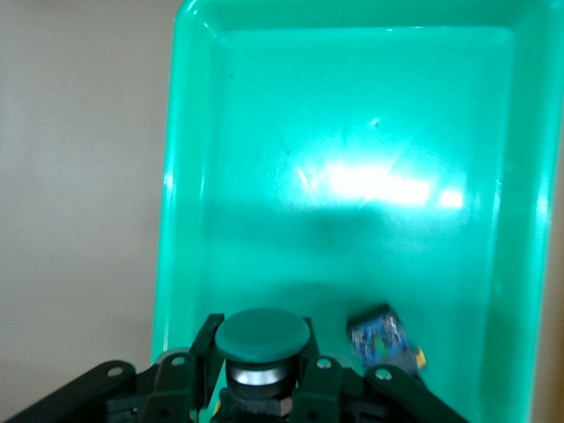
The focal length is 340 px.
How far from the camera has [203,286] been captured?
0.267 meters

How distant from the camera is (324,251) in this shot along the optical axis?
249 millimetres

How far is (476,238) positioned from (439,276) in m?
0.035

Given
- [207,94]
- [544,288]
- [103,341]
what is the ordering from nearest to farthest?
[544,288], [207,94], [103,341]

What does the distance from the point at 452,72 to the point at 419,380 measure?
8.29 inches

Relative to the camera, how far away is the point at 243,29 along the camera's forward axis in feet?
0.845

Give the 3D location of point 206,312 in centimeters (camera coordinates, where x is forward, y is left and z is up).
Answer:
(26.7, 6.1, -7.8)

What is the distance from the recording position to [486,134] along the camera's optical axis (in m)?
0.227

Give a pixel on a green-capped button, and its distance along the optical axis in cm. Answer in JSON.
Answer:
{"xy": [263, 337], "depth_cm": 12.7}

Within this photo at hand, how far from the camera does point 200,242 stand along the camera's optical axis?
0.265m

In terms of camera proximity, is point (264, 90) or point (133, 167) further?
point (133, 167)

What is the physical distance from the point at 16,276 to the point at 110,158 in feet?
0.461

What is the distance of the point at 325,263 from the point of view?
24.9 cm

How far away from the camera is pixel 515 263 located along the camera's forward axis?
0.214 meters

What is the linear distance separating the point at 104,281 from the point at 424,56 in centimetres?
30.2

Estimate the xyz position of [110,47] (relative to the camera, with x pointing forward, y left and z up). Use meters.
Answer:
(0.279, 0.143, 0.137)

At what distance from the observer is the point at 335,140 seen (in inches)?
9.68

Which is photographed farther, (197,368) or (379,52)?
(379,52)
